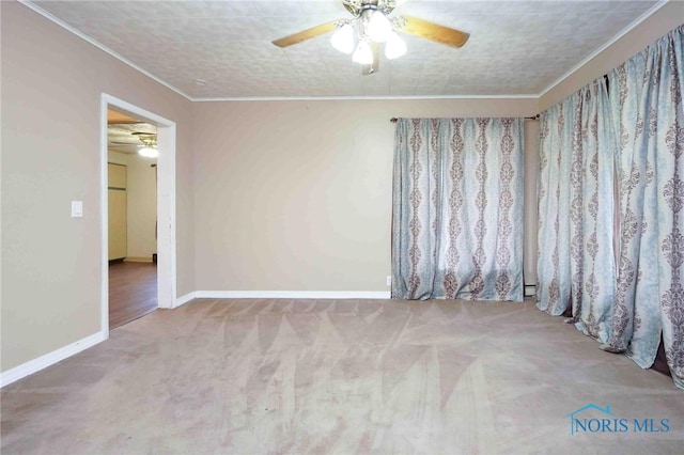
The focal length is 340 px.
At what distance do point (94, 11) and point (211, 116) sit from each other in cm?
195

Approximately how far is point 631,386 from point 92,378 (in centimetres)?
352

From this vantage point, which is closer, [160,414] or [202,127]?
[160,414]

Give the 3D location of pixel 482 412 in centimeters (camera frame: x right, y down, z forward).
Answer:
(79, 104, 192)

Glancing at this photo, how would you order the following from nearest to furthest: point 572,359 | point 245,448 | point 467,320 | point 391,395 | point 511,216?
point 245,448
point 391,395
point 572,359
point 467,320
point 511,216

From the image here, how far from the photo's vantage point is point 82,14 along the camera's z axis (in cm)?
247

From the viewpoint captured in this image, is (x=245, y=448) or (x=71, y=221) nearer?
(x=245, y=448)

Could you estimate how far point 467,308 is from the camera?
3.93 meters

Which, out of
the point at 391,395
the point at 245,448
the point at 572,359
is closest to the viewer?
the point at 245,448

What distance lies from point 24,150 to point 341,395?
2650mm

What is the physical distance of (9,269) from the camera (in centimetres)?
223

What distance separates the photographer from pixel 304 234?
4.40m

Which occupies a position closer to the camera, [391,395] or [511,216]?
[391,395]

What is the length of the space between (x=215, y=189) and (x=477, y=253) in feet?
11.1

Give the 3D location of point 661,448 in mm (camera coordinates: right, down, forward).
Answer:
(1519, 1051, 1637)

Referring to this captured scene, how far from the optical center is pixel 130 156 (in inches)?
305

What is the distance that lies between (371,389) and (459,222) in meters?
2.64

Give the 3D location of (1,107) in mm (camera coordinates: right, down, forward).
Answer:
(-2158, -762, 2180)

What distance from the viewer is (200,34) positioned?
2.76 m

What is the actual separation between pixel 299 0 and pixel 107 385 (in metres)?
2.84

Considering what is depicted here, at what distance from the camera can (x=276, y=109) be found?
434 centimetres

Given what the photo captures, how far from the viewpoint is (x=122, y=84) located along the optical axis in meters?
3.18

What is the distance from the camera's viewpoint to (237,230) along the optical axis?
174 inches
